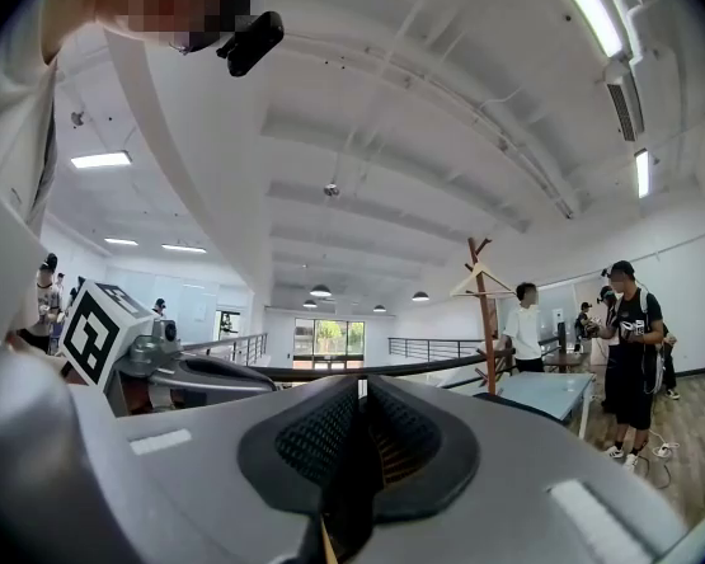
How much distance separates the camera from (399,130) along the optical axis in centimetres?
201.9

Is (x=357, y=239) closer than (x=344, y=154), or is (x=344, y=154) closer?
(x=344, y=154)

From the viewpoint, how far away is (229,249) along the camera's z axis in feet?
7.424

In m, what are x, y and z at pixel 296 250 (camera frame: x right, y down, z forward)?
(-1.650, -0.912, 5.546)

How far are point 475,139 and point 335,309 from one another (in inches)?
237.56

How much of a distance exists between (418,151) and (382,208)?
1.639 meters

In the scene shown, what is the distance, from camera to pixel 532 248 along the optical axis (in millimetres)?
3547

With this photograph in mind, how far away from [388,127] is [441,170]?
116.5cm

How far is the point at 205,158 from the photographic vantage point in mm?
1117

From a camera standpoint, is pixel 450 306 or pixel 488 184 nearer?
pixel 488 184

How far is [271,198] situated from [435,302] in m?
5.962

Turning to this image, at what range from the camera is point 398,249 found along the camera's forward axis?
561.5 centimetres

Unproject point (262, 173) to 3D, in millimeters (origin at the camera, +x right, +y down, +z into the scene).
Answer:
(-1504, -1783, 2791)

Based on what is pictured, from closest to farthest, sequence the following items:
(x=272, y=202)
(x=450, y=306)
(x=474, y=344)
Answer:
(x=272, y=202) → (x=474, y=344) → (x=450, y=306)

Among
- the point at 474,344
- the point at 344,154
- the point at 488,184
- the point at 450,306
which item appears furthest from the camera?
the point at 450,306

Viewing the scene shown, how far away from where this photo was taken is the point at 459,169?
99.10 inches

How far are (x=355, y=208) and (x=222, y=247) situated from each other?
2.543 m

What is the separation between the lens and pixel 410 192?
3.249 m

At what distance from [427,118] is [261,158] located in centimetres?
236.4

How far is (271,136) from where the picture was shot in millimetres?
2027

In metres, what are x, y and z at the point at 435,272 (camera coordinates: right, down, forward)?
(2.933, -0.335, 6.490)

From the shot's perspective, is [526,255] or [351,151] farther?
[526,255]

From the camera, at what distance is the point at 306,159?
2.631m
